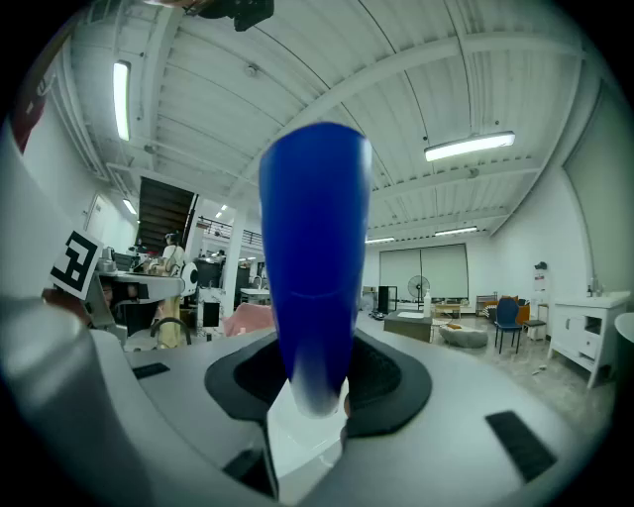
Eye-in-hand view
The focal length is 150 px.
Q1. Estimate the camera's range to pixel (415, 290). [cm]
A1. 472.6

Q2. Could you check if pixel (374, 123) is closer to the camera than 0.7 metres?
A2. No

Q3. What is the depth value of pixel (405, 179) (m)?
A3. 2.296

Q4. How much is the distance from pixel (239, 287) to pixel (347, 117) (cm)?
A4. 375.6

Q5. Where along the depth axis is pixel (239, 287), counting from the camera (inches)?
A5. 127.3

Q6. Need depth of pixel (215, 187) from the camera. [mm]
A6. 2655

